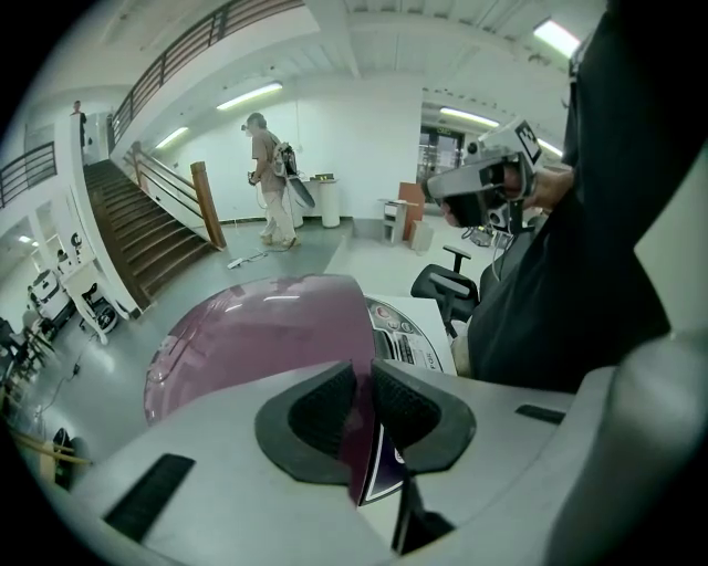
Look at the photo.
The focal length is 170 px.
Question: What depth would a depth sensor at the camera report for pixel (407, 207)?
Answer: Around 2.58m.

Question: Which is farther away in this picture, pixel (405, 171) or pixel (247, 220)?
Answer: Pixel (247, 220).

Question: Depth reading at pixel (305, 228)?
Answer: I'd say 2.66m.

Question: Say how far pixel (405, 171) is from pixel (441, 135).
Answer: It's about 3.15m.

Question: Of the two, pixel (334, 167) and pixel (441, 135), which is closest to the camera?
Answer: Pixel (334, 167), I think.

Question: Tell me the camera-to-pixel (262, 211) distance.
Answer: Estimated at 3.00m.

